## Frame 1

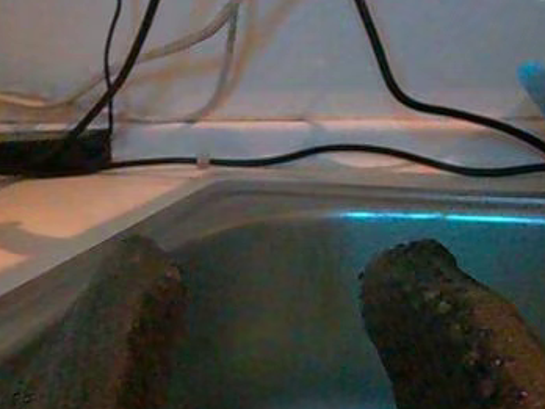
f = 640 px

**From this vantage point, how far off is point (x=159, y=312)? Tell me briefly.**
In this image, the depth of point (x=159, y=312) is roughly 8.2cm.

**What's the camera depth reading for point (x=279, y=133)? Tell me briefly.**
Point (x=279, y=133) sits 51.8cm from the camera.

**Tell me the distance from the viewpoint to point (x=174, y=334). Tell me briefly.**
In camera coordinates, point (x=174, y=334) has a depth of 8.8cm.

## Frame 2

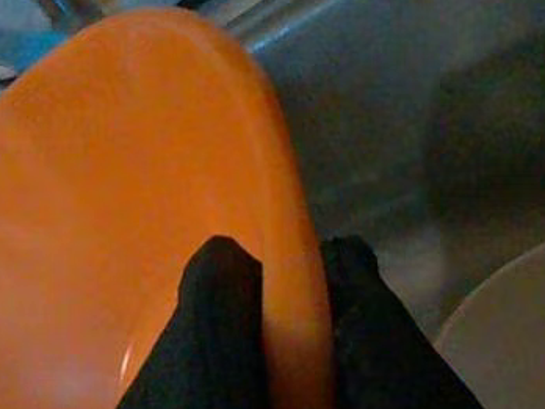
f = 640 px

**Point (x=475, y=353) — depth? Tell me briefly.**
Point (x=475, y=353) lies at roughly 29.1cm from the camera.

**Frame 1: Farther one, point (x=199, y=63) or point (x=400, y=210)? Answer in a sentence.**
Out of point (x=199, y=63) and point (x=400, y=210), the one further from the camera is point (x=199, y=63).

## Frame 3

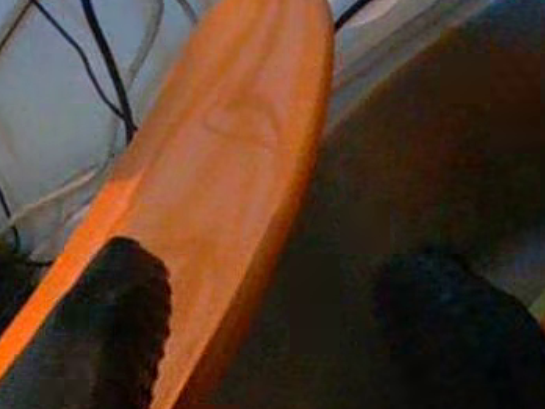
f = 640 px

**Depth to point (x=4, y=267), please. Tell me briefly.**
The z-distance from the camera to point (x=4, y=267) is 71.2cm.

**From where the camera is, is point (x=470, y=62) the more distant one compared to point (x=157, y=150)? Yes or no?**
yes

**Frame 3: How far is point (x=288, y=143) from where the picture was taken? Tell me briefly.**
Along the camera's viewing axis, point (x=288, y=143) is 13.2cm out.

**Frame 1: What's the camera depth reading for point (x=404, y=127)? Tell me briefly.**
From the lens, point (x=404, y=127) is about 47.7cm away.

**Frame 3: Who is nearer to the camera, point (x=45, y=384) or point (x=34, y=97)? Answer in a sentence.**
Between point (x=45, y=384) and point (x=34, y=97), the one closer to the camera is point (x=45, y=384).

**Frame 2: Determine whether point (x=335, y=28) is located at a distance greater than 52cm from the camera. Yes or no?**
no

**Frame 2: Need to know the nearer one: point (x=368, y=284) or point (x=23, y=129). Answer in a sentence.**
When point (x=368, y=284) and point (x=23, y=129) are compared by distance to the camera, the closer is point (x=368, y=284).

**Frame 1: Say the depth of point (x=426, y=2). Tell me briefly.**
Point (x=426, y=2) has a depth from the camera of 44.9cm.

